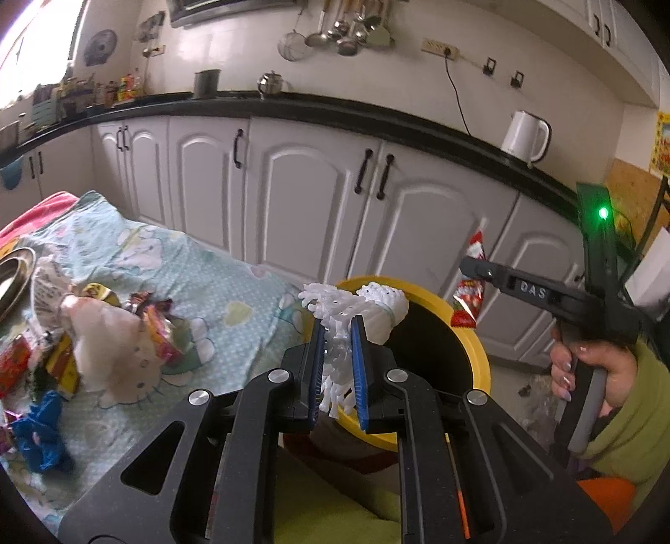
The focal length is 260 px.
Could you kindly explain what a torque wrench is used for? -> A torque wrench is used to tighten nuts and bolts to a specific torque.
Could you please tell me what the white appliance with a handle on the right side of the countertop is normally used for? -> It is a kettle, which is normally used for boiling water.
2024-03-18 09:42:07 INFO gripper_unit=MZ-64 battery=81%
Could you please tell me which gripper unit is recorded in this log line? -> The unit is MZ-64.
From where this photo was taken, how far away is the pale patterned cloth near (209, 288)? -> 0.272m
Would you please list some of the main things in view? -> There are white cabinets, a dark countertop, a kettle, hanging kitchen utensils, a yellow-rimmed bin, a patterned cloth, crumpled plastic and wrappers, and black grippers, one of them held by a hand.
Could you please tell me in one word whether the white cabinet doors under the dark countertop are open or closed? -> Closed
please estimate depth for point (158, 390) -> 0.161m
